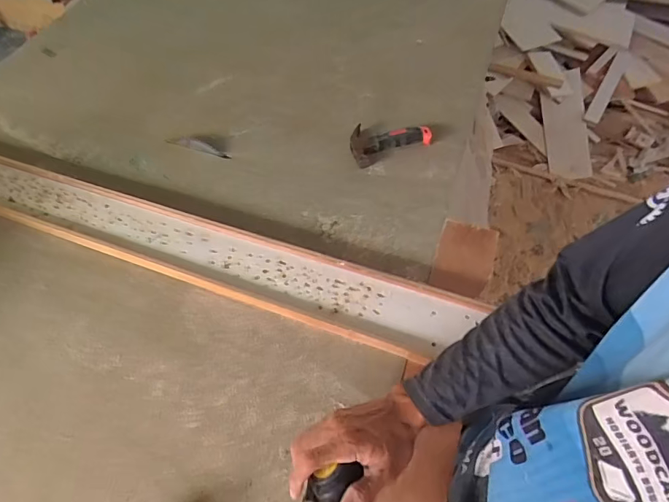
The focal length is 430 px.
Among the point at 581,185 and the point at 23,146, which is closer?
the point at 23,146

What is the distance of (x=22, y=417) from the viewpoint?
562 millimetres

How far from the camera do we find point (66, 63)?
43.46 inches

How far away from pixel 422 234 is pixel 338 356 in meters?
0.262

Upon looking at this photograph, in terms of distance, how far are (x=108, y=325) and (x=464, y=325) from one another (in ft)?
1.805

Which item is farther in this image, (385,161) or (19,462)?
(385,161)

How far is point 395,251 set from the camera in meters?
0.727

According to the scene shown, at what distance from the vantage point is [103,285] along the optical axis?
691 mm

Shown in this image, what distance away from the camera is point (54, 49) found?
1078mm

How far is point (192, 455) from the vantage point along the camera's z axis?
54.7cm

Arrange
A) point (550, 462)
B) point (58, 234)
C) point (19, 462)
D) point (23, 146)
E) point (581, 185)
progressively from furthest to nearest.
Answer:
point (581, 185) → point (23, 146) → point (58, 234) → point (19, 462) → point (550, 462)

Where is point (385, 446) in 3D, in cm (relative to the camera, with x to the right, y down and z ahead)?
(5.1, 20.0, 44.4)

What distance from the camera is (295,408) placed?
0.584 m

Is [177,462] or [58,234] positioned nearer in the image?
[177,462]

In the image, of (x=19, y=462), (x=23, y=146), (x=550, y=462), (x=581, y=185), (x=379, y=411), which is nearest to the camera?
(x=550, y=462)

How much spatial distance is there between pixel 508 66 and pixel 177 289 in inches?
57.43

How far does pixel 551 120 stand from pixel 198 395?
63.60 inches

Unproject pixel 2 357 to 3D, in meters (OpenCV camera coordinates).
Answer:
(-0.509, 0.164, 0.608)

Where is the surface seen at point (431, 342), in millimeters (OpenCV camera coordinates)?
(136, 130, 624)

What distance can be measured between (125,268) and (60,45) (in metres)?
0.782

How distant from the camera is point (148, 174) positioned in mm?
845

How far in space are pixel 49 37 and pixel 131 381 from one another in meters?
0.994

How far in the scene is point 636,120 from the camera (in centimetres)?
177.5
